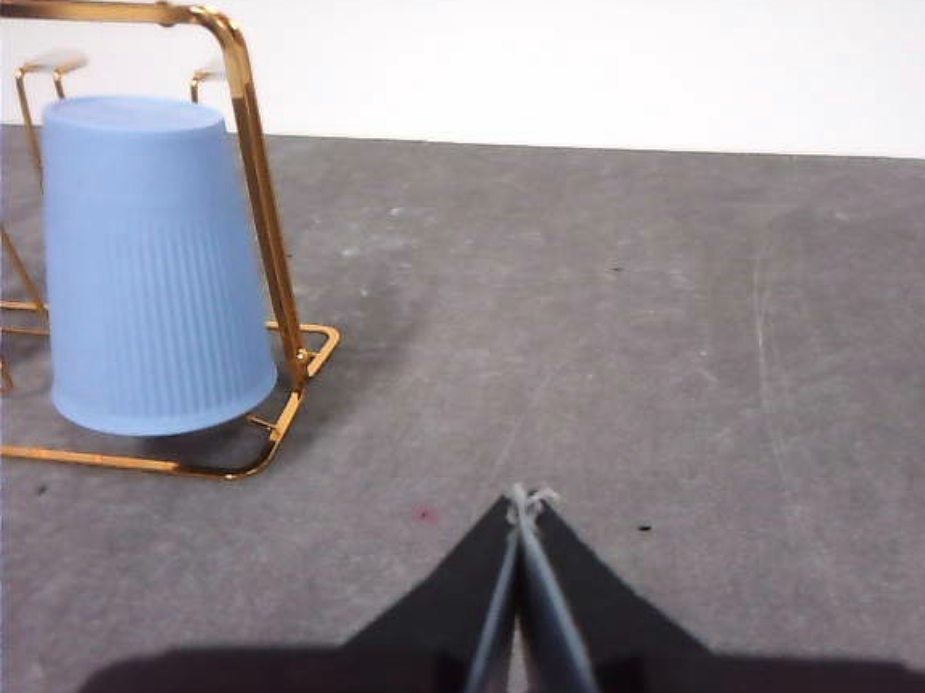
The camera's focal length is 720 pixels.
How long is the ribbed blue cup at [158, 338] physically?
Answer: approximately 12 centimeters
